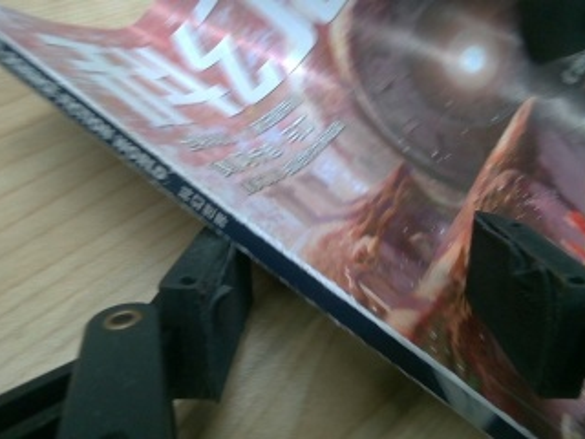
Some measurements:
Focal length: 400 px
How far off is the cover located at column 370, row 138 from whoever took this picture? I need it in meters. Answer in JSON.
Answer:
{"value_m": 0.121}
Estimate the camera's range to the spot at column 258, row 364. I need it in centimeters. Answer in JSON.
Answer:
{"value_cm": 9.9}
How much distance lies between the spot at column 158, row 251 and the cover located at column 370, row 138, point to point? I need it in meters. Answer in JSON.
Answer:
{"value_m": 0.070}
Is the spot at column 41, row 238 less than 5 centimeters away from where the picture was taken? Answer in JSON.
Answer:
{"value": false}
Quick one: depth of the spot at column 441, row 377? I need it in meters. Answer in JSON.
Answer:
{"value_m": 0.069}
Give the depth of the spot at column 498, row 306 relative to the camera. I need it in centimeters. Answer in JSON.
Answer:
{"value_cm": 8.0}
